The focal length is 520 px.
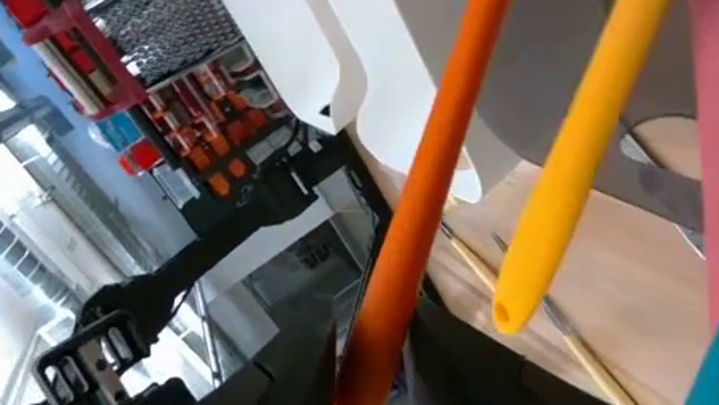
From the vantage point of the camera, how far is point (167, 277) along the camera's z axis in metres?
0.64

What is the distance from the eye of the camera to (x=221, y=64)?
221.6cm

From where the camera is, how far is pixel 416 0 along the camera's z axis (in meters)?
0.18

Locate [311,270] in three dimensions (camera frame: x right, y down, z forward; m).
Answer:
(-0.499, 0.707, 5.237)

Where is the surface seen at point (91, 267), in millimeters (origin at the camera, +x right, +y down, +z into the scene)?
(-2495, 603, 4530)

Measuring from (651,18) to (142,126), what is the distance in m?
2.26

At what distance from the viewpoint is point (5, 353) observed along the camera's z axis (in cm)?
332.6

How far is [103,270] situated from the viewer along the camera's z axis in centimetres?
469.4

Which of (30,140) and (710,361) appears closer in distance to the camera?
(710,361)

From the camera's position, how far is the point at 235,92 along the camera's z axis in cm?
235.1

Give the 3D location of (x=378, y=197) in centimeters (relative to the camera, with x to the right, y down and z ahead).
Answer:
(2.7, -0.6, 78.9)

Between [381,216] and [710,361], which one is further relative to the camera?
[381,216]

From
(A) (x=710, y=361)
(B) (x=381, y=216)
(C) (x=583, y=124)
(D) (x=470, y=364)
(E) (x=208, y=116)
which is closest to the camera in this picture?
(D) (x=470, y=364)

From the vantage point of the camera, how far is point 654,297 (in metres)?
0.32

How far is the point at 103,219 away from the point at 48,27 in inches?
185.59

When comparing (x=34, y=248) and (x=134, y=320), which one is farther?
(x=34, y=248)

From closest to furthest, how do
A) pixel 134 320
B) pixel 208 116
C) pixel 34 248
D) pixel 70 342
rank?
pixel 70 342, pixel 134 320, pixel 208 116, pixel 34 248

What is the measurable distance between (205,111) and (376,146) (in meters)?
2.17

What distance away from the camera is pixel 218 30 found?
0.55m

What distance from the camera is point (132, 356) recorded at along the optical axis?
0.28m

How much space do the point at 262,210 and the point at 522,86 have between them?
0.55 metres

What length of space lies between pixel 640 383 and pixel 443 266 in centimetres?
34.0

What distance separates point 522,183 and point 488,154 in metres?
0.18
